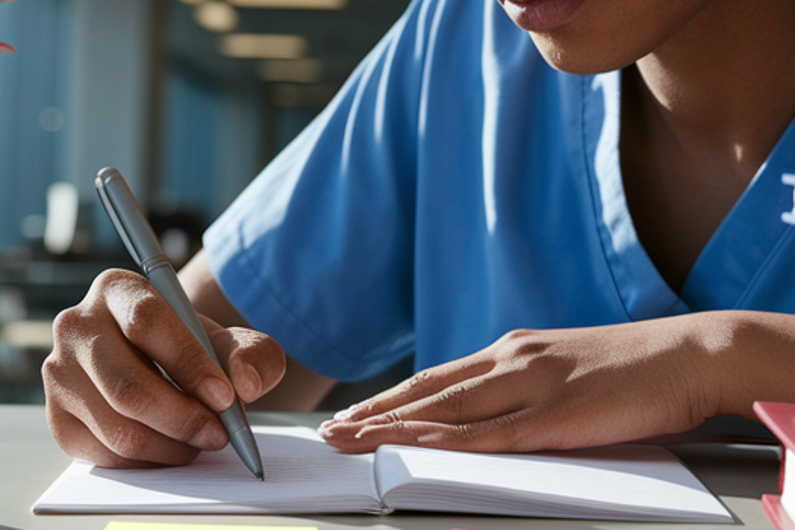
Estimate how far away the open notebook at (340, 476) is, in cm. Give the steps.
Edges: (45, 489), (714, 498)
Actual span ≈ 35.3 cm
Apparent span = √((714 - 45)² + (498 - 489)²) = 669 px
Focal length ≈ 1260 px
Distance from the camera = focal length × actual span / apparent span = 1260 × 35.3 / 669 = 66.5 cm
